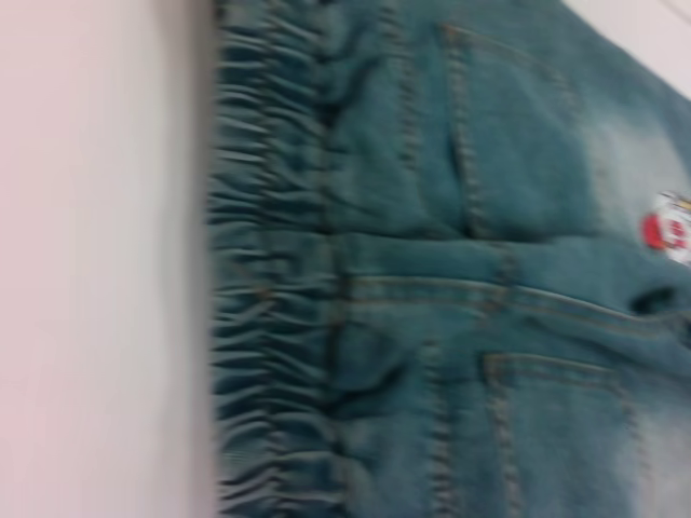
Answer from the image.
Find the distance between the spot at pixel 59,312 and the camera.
The spot at pixel 59,312 sits about 19.2 cm away.

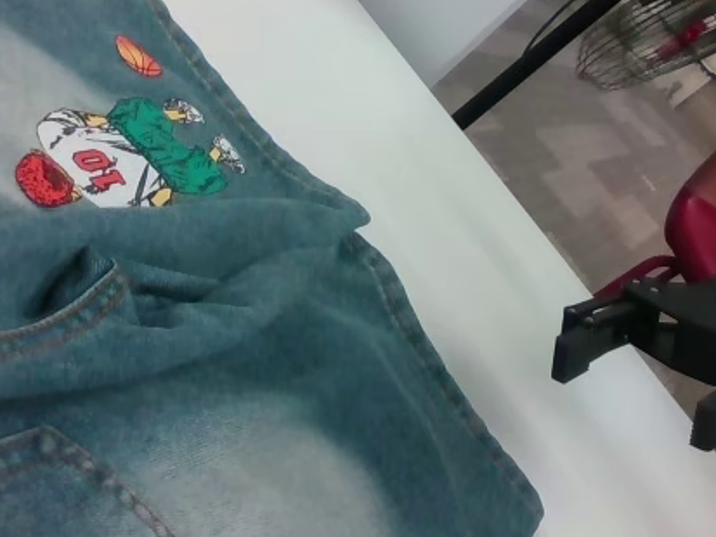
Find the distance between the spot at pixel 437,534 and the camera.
The spot at pixel 437,534 sits about 44.1 cm away.

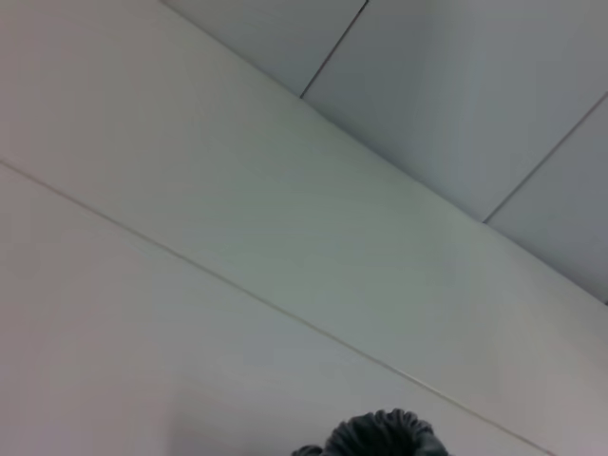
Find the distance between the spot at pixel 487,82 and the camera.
The spot at pixel 487,82 sits about 86.1 cm away.

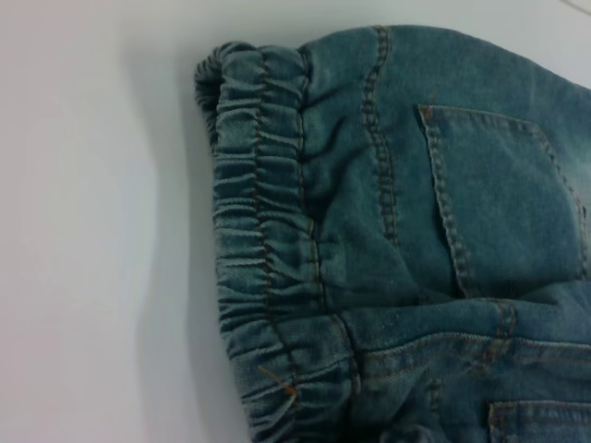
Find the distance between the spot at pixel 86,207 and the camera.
The spot at pixel 86,207 sits about 20.3 cm away.

